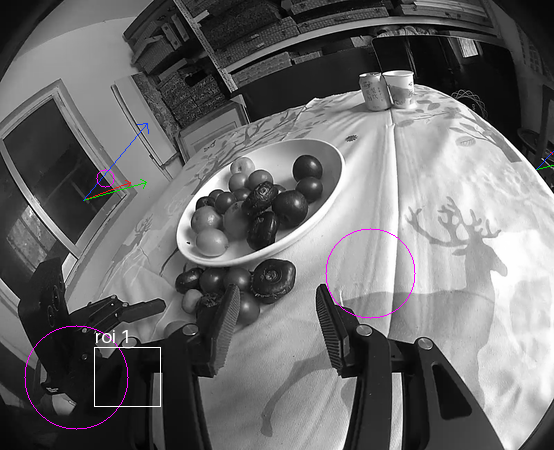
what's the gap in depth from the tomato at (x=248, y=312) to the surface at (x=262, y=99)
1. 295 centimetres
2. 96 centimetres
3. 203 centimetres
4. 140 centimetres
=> 2
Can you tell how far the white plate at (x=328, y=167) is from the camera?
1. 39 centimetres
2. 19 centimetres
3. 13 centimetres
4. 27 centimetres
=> 4
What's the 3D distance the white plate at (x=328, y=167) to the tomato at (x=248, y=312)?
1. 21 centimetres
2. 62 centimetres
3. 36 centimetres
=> 1
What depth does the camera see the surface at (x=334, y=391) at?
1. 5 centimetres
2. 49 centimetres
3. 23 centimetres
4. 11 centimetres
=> 4
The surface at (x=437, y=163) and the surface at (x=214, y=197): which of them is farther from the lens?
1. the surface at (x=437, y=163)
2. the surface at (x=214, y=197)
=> 2
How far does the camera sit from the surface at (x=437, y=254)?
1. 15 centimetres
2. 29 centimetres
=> 1
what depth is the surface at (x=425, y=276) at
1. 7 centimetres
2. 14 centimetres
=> 2
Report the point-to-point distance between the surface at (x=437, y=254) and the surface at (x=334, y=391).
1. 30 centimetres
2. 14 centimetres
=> 2
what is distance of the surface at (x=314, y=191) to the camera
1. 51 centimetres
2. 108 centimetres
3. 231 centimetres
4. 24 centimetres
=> 4
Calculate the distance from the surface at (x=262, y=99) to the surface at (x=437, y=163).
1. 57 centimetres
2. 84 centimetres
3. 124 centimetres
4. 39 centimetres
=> 3
